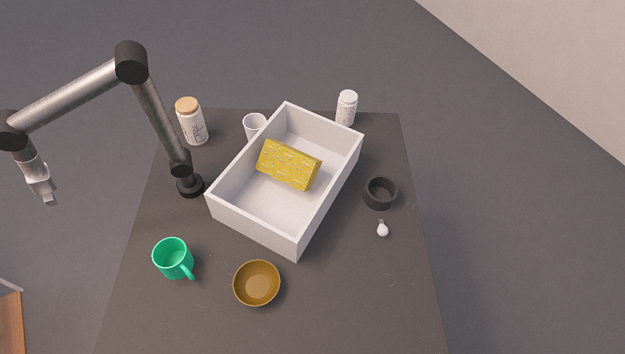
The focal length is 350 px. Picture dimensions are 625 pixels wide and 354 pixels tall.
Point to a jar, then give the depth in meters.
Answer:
(191,120), 0.977 meters

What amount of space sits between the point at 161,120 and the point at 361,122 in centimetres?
65.1

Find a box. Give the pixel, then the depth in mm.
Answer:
[288, 164], 942 mm

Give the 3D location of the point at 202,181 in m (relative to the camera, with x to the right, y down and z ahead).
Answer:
(-0.305, 0.013, 0.958)

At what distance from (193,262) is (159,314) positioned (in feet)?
0.439

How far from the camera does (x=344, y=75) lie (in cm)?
264.0

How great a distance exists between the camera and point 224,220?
89.9cm

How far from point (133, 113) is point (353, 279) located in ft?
6.751

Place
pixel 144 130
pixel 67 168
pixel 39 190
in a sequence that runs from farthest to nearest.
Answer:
pixel 144 130 → pixel 67 168 → pixel 39 190

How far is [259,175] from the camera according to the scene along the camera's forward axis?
1.014 metres

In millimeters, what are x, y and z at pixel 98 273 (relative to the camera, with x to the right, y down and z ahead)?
(-1046, 473, 1690)

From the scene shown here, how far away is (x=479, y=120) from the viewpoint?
2438mm

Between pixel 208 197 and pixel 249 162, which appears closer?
pixel 208 197

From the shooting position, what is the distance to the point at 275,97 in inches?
96.92

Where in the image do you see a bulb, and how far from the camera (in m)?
[382,228], 0.907 m

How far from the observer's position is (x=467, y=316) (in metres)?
1.666

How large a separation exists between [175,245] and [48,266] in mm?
1314

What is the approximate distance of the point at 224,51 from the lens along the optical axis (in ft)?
8.965

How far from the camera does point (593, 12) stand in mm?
2112

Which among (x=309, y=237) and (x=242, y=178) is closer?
(x=309, y=237)
